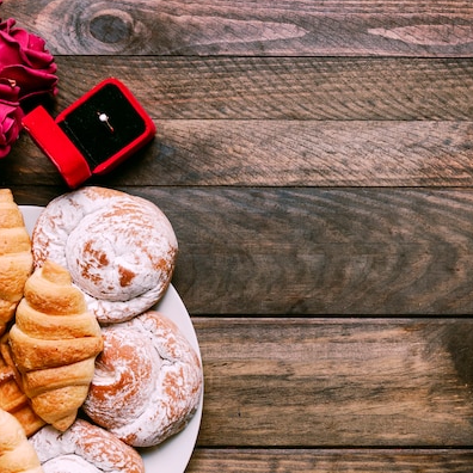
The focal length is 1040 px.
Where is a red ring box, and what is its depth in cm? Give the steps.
Pixel: (92, 131)
Edge pixels: (42, 148), (147, 114)
Apparent span = √((147 - 42)² + (148 - 114)²) = 110 px
Physical span ≈ 8.0 cm
Depth = focal length · physical span / apparent span = 1040 · 8.0 / 110 = 75.6 cm
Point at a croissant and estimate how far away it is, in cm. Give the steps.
Pixel: (55, 344)
Edge pixels: (49, 260), (60, 430)
Apparent span = √((60 - 49)² + (430 - 260)²) = 170 px
Physical span ≈ 11.7 cm
Depth = focal length · physical span / apparent span = 1040 · 11.7 / 170 = 71.6 cm
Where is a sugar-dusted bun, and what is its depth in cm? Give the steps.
Pixel: (109, 249)
Edge pixels: (48, 204), (165, 290)
Apparent span = √((165 - 48)² + (290 - 204)²) = 145 px
Physical span ≈ 10.3 cm
Depth = focal length · physical span / apparent span = 1040 · 10.3 / 145 = 73.9 cm
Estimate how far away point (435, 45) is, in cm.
81.8
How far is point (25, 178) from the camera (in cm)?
79.2
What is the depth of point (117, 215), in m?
0.738
